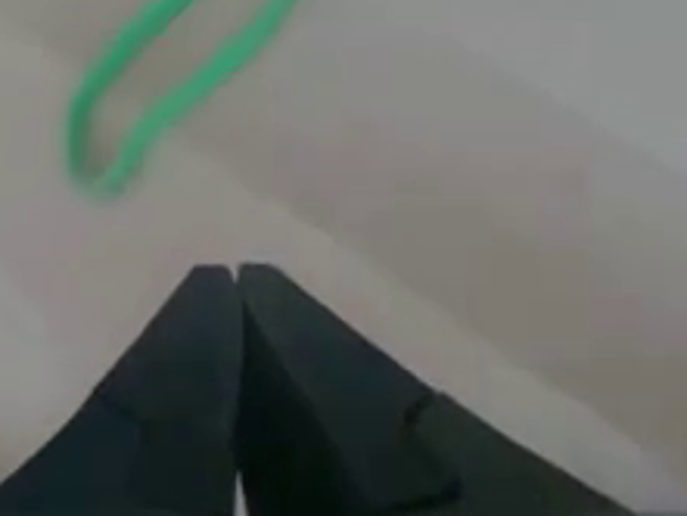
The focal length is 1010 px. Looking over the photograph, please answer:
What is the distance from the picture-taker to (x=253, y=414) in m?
0.089

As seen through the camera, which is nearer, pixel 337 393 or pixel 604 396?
pixel 337 393

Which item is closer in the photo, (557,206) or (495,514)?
(495,514)

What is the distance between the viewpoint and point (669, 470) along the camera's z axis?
0.207 meters

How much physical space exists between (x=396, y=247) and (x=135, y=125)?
0.209ft

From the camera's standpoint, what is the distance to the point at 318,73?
0.714ft

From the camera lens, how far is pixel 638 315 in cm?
20.8

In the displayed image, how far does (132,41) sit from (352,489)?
0.572 ft

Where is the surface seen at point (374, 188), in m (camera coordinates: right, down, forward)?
(0.006, -0.015, 0.215)

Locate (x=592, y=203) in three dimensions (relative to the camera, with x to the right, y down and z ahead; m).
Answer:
(0.047, -0.011, 0.210)

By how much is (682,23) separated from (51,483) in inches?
7.04

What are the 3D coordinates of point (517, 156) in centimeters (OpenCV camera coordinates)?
(3.4, -2.1, 21.2)

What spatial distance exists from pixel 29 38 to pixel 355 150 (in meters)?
0.082

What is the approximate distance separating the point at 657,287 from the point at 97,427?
0.519 feet

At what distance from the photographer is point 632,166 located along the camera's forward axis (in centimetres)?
20.9

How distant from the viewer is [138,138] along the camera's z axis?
0.223 meters

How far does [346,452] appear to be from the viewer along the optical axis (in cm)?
7.0

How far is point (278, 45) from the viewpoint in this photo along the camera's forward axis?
21.9 cm

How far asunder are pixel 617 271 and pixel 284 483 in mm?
137

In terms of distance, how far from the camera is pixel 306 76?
21.8 cm

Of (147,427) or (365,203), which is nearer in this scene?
(147,427)
